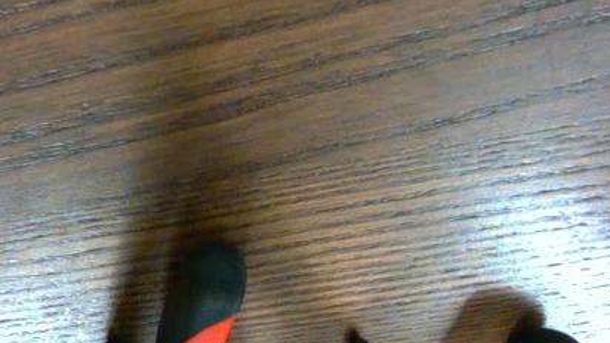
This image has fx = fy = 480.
Prompt: How much distance separates the camera from the point at (x=591, y=320), in inches?
Response: 3.9

Prompt: Is it the point at (x=603, y=303) or the point at (x=290, y=114) that's farther from the camera?
Response: point at (x=603, y=303)

Prompt: If I'm looking through this camera, how far away is the point at (x=27, y=228), in inches?
Response: 3.1

Prompt: how far away is the point at (x=147, y=235) from the camera in this shot
[inches]
Response: 3.2

Prompt: For this image, is the point at (x=573, y=300) less than 7 in away from the camera? Write 1 for yes and 0 for no.
Response: 1

